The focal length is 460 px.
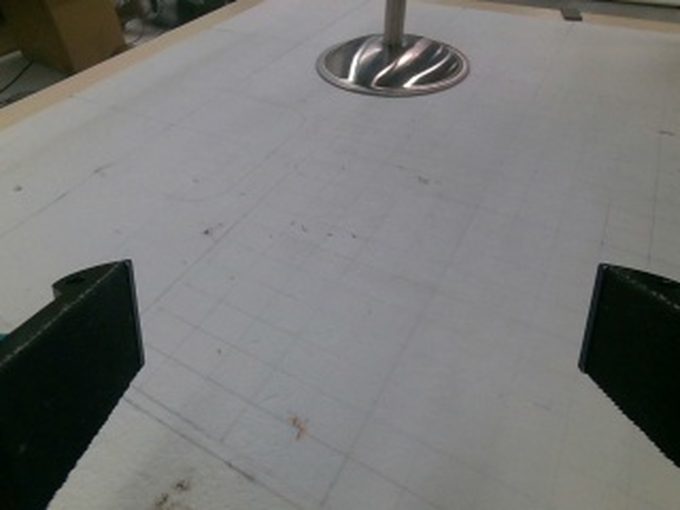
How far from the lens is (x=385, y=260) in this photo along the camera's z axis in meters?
0.262

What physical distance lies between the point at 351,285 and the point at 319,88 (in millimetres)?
248

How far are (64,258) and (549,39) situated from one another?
1.704ft

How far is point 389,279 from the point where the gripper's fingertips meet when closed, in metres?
0.140

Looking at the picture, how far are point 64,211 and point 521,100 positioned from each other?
0.370m

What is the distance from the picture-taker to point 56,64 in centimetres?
198.2

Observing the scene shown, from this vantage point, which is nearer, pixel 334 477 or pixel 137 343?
pixel 137 343

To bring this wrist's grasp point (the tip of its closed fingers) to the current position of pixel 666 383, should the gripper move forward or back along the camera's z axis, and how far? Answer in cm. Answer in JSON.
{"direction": "back", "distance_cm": 4.7}

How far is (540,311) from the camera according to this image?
23.7 cm

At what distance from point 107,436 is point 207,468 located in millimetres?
46

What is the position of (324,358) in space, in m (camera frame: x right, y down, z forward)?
(-0.008, 0.048, 0.215)

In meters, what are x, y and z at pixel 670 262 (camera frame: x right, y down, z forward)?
(0.181, 0.004, 0.262)

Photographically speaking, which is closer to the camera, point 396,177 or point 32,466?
point 32,466

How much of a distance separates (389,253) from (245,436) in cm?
12.8

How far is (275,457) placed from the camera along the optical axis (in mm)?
181

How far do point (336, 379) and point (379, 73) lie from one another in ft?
1.052

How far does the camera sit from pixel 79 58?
1.934 meters

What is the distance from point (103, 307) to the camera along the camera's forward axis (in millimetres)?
78

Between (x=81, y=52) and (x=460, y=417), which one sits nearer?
(x=460, y=417)

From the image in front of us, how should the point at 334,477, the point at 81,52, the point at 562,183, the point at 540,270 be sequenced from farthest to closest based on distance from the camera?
the point at 81,52, the point at 562,183, the point at 540,270, the point at 334,477

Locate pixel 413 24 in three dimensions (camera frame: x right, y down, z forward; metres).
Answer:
(0.086, -0.274, 0.552)

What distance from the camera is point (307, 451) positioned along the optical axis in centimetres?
18.3

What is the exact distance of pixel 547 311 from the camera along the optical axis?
23.7 centimetres

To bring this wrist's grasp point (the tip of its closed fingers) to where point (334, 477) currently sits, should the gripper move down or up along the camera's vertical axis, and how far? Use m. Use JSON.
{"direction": "down", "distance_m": 0.078}

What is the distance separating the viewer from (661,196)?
30.6cm

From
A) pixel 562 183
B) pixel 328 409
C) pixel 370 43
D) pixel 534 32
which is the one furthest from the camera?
pixel 534 32

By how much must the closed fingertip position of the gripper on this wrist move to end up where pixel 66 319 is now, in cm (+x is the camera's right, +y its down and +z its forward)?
(-4.5, 0.2, -4.6)
